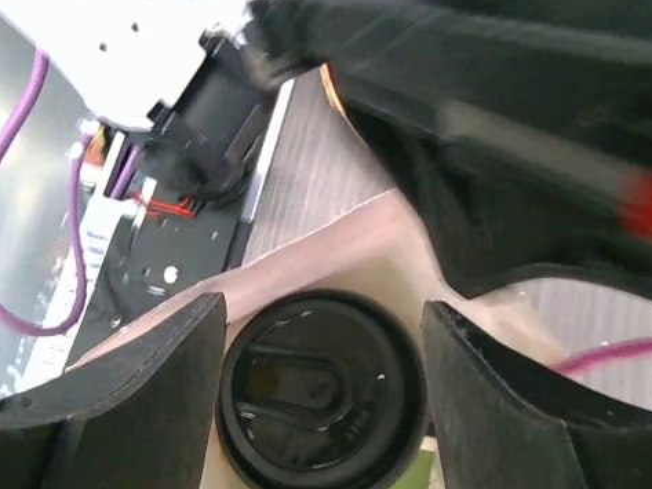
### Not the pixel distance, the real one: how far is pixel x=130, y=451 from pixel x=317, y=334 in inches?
~5.0 inches

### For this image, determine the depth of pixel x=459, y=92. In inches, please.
Its depth is about 2.5 inches.

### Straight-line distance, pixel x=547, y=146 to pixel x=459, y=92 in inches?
roughly 0.5 inches

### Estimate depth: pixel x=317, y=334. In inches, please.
Maybe 8.0 inches.

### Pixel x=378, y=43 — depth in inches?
Its depth is about 2.8 inches.

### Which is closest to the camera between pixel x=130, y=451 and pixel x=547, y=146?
Pixel x=547, y=146.

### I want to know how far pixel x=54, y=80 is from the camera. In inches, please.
17.7 inches, roughly.

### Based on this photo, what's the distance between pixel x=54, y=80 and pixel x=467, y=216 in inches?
About 17.2 inches, straight-line.

